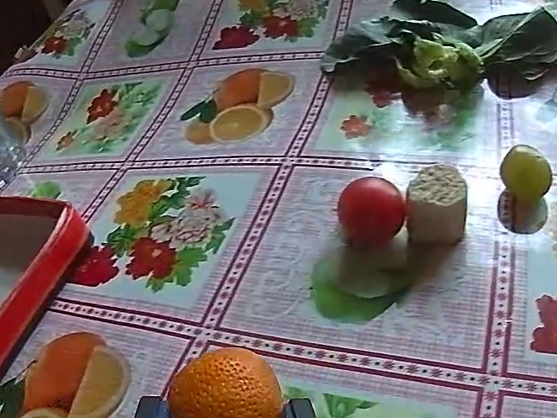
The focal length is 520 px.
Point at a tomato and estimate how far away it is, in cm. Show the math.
Pixel: (368, 203)
Edge pixels: (371, 177), (371, 247)
Size in the image = 247 - 177 = 70 px
Real size: about 3.2 cm
Distance from the camera = focal length * real size / size in the image = 520 * 3.2 / 70 = 23.8 cm
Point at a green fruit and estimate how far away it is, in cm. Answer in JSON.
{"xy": [527, 176], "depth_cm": 21.2}
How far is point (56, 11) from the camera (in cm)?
159.0
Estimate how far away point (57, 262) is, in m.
0.272
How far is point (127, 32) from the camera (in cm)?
46.9
